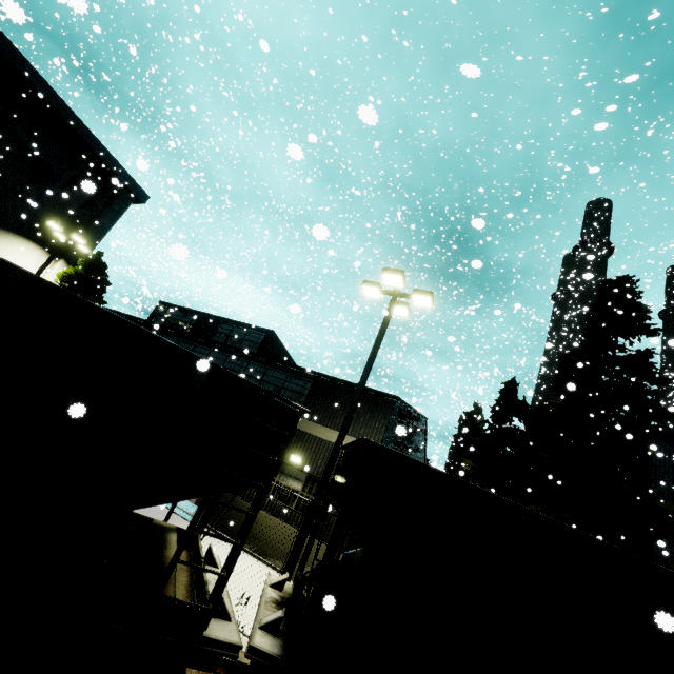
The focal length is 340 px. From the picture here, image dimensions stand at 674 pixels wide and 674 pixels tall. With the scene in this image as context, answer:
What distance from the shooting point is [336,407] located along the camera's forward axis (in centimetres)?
1495

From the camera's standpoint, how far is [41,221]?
1950 cm

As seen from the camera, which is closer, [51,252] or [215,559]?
[215,559]

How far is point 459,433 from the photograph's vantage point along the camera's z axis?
2736 cm

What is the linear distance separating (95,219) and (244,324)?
11.5 meters

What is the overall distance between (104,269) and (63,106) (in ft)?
29.2

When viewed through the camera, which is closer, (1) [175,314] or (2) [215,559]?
(2) [215,559]

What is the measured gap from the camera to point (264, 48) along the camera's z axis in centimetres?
500

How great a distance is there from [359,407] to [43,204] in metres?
21.3

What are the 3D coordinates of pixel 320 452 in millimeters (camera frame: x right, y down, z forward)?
(-687, 4855, 14188)

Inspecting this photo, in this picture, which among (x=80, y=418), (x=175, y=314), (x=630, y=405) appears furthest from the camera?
(x=175, y=314)

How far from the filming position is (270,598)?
574 cm

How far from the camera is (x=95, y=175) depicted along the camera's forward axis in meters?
21.3

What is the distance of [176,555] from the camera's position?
3.96 m

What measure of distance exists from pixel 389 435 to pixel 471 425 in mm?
15121

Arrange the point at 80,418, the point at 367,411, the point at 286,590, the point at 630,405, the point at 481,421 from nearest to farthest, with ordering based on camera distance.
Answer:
the point at 80,418, the point at 286,590, the point at 367,411, the point at 630,405, the point at 481,421

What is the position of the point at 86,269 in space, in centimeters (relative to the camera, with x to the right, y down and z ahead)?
(-1370, -372, 1845)

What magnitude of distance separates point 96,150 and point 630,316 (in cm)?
3150

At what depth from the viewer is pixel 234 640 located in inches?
163

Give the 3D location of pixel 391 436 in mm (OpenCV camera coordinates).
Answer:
(2461, 4515, 15289)

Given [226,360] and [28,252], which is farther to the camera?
[28,252]

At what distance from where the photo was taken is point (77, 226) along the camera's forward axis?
69.4 ft

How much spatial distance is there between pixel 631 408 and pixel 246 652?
67.0ft
